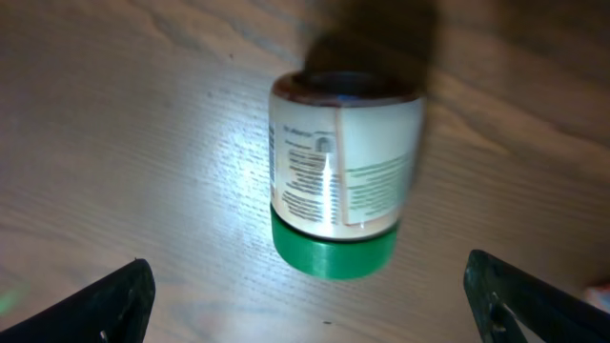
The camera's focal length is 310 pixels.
Find the distance between pixel (474, 114) and the camera. Give it in metres.
0.162 m

please estimate depth for pixel (498, 185)
Give it in metres.
0.176 m

Which is nearer in depth, pixel (106, 101) or pixel (383, 154)?
Pixel (383, 154)

